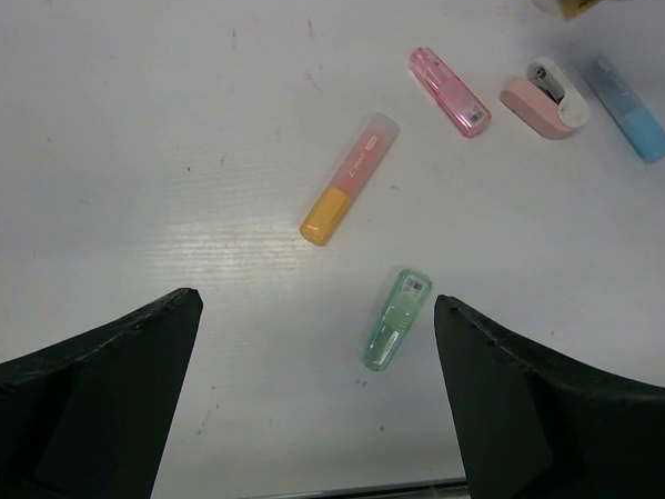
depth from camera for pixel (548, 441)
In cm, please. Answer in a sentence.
It's about 7.0 centimeters away.

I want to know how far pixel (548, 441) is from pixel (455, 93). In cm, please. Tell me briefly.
Around 33.2 centimeters, point to point.

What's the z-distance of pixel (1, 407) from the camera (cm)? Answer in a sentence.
The camera is 6.3 centimeters from pixel (1, 407).

